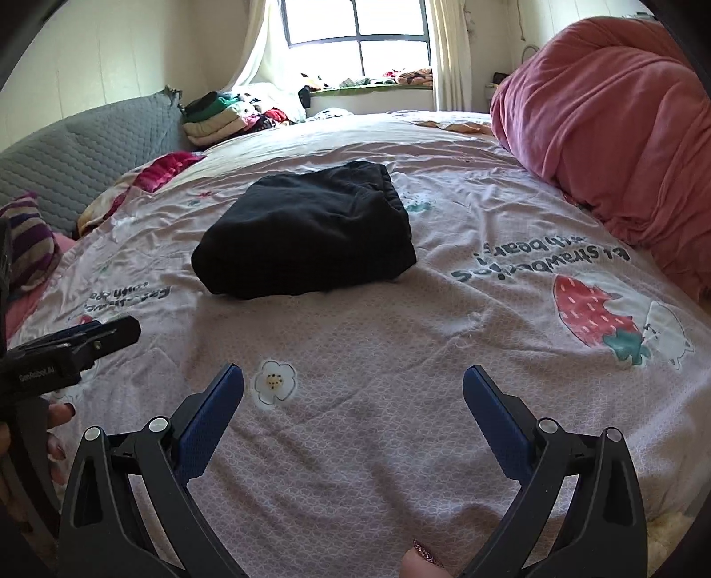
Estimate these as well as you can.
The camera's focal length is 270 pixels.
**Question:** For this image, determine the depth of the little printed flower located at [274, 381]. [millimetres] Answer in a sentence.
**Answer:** The little printed flower located at [274, 381] sits about 158 mm away.

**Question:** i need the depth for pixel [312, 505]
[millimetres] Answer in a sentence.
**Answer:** I'd estimate 98 mm.

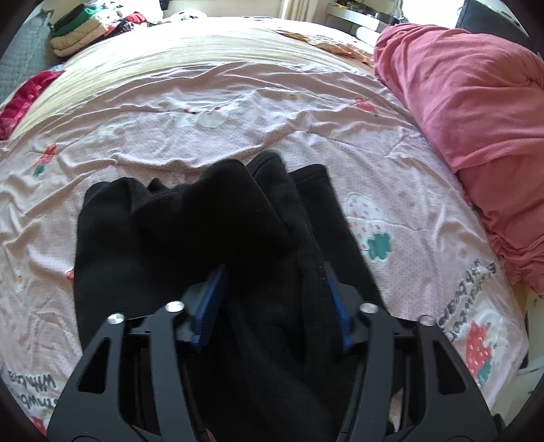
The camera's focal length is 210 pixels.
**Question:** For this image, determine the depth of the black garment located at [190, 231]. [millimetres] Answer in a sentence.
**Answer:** The black garment located at [190, 231] sits about 114 mm away.

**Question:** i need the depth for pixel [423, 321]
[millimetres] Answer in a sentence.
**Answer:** I'd estimate 60 mm.

